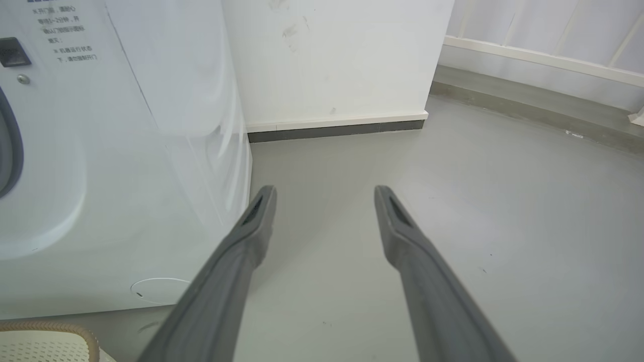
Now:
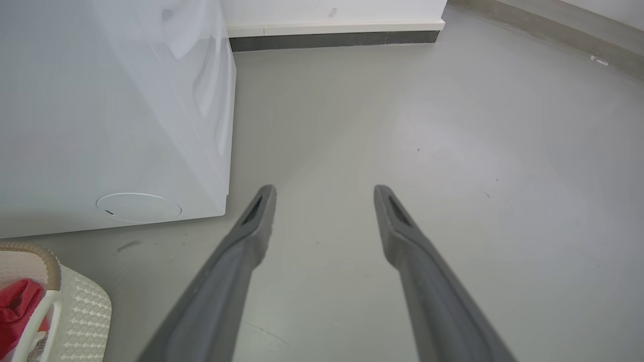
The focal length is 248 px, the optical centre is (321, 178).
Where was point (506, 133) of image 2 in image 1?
[495, 207]
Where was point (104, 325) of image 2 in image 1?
out of view
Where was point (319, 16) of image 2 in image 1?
[322, 114]
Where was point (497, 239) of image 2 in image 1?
[498, 313]
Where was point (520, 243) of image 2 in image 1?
[522, 316]
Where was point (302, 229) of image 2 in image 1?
[310, 308]
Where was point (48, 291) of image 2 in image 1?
out of view
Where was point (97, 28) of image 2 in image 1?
[170, 167]
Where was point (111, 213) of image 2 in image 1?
[141, 295]
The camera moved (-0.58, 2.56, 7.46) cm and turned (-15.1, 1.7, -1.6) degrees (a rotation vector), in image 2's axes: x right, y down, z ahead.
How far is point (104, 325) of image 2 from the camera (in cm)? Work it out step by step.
Match in image 1: out of view, so can't triangulate
Estimated depth ≈ 34.1 cm
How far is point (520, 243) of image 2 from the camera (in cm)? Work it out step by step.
Match in image 1: (522, 316)
Lens distortion: too large to triangulate
Estimated depth ≈ 45.8 cm
